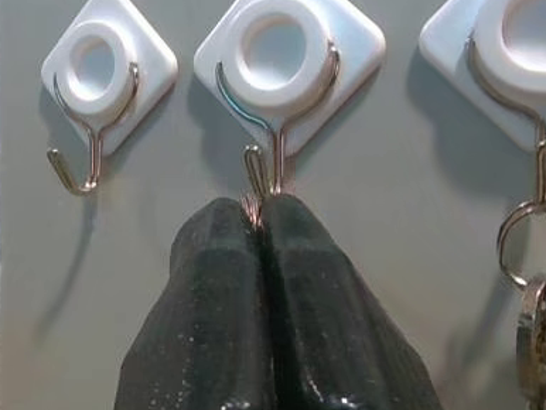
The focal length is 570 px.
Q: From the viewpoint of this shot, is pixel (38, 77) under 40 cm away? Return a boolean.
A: true
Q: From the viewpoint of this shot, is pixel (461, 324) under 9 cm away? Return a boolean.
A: false
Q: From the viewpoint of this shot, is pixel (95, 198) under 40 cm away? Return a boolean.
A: true
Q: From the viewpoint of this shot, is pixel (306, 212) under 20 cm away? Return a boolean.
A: true
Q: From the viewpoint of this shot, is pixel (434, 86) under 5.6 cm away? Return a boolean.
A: false
